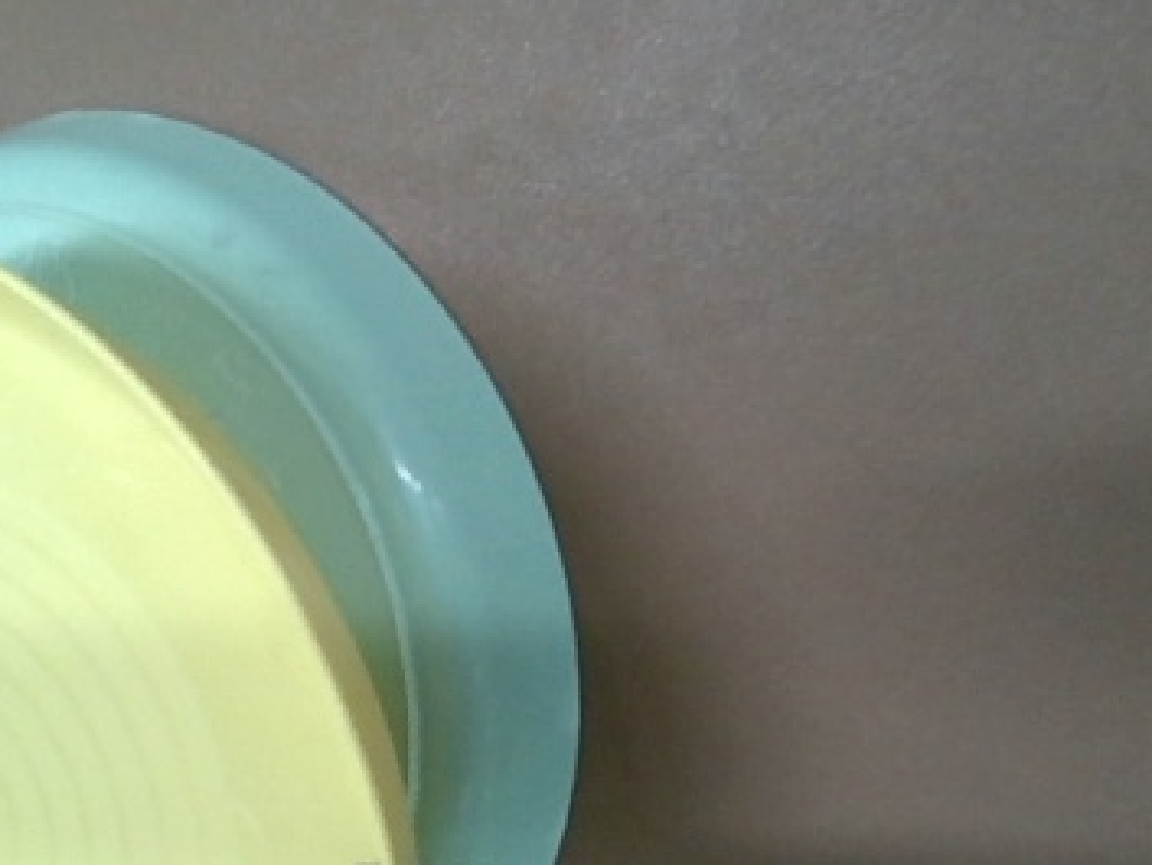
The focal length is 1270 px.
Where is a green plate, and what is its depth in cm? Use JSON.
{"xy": [403, 487], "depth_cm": 19.4}
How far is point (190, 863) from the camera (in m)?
0.180
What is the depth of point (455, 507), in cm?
19.3
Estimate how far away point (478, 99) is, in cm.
18.8
